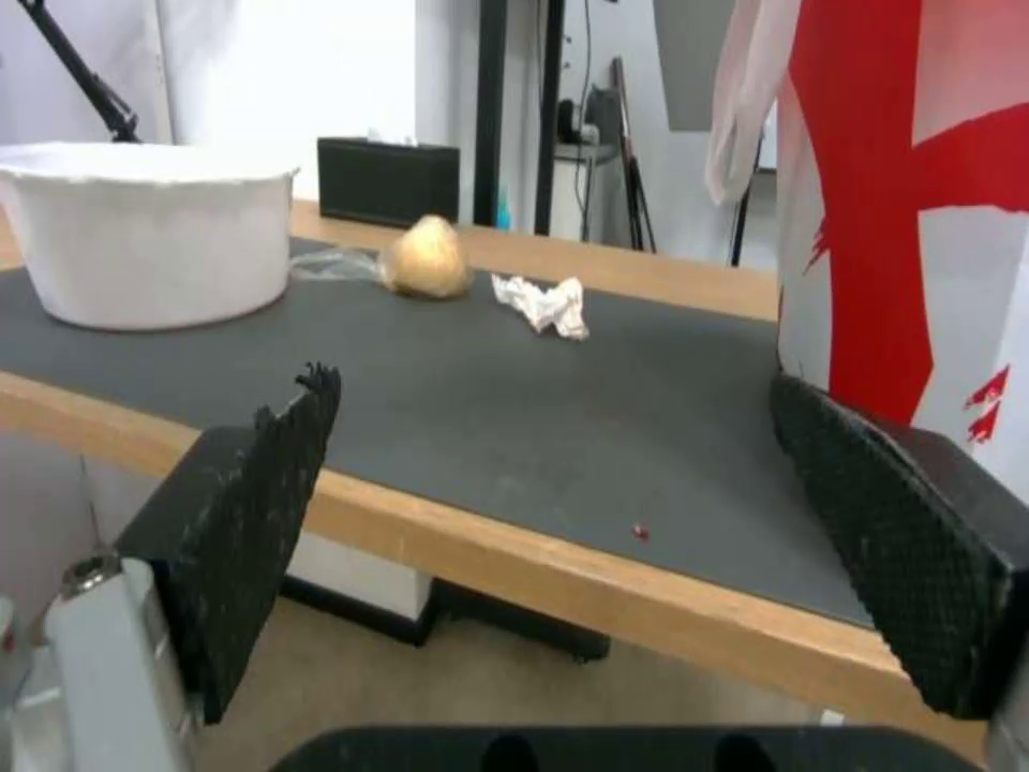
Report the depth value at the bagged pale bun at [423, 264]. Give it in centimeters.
52 cm
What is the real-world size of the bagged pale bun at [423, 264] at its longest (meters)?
0.09 m
